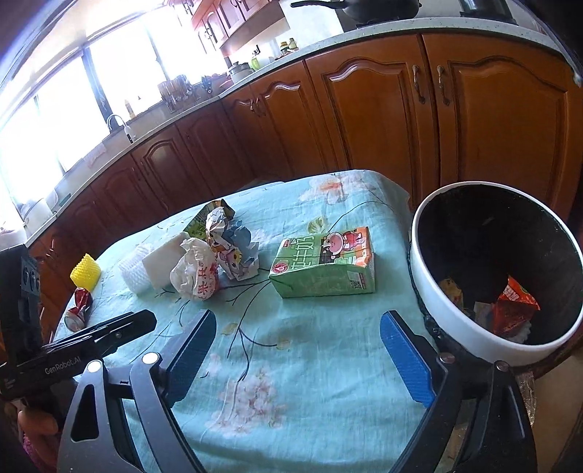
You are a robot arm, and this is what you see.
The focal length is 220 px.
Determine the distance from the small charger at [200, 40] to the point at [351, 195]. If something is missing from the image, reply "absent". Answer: absent
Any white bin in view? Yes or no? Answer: Yes.
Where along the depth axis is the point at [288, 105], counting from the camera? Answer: 0.863 m.
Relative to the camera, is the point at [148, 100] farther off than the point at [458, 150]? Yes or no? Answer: Yes.
